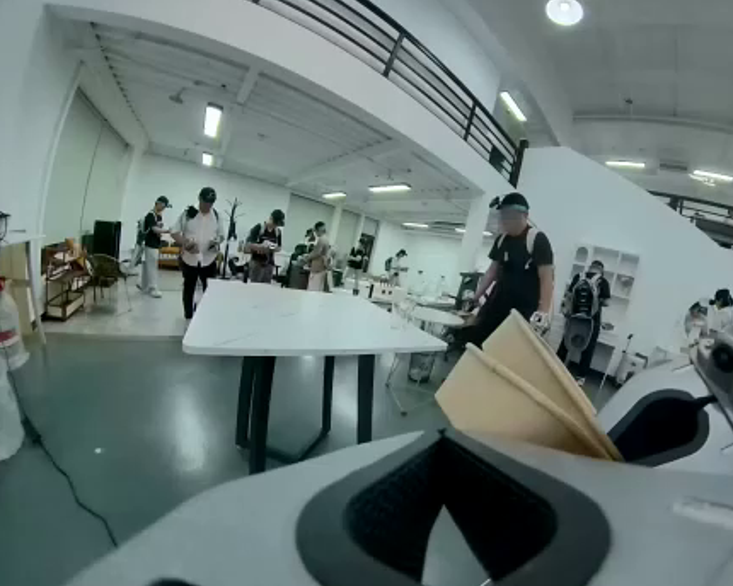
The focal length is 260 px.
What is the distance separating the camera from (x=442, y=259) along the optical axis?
613.9 centimetres

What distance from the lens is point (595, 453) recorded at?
87 millimetres

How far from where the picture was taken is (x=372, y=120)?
2559 mm

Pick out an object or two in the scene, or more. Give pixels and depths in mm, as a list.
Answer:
- container (522, 387): 116 mm

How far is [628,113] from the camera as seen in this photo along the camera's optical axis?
3.40 meters

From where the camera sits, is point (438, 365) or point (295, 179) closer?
point (438, 365)

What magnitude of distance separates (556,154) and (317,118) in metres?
3.89

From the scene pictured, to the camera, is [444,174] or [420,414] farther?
[444,174]

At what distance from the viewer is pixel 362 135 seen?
345.0 centimetres

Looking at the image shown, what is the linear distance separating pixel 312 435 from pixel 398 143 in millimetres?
3425

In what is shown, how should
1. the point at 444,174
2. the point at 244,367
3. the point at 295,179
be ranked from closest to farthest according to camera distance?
the point at 244,367, the point at 444,174, the point at 295,179

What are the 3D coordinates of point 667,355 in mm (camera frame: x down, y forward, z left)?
(739, 1748, -3625)

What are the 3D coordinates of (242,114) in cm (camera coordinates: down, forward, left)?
(-255.2, 335.9, 190.0)

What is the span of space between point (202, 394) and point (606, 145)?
9806 mm

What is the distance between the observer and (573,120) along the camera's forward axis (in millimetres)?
4760

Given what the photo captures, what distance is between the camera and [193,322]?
1.923 ft

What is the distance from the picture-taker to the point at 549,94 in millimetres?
4020

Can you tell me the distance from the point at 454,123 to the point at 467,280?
7.618 ft
